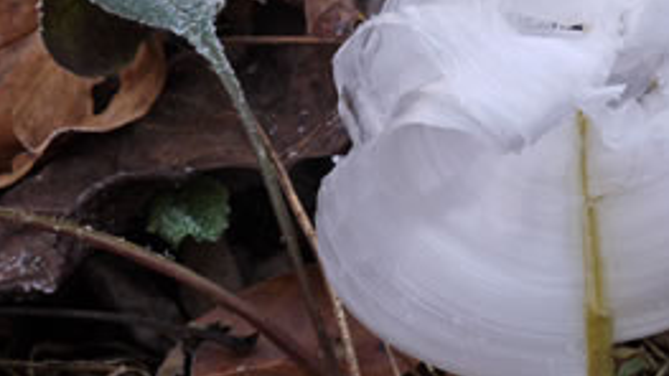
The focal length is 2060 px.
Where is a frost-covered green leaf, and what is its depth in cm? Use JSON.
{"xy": [125, 11], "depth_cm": 37.7}
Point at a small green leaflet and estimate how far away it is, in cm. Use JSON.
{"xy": [189, 212], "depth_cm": 42.6}
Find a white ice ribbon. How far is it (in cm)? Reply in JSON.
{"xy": [655, 102], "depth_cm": 33.5}
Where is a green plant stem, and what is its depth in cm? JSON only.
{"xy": [593, 331], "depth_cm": 34.2}
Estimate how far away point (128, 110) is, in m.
0.436
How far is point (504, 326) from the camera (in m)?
0.338
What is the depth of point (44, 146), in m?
0.428
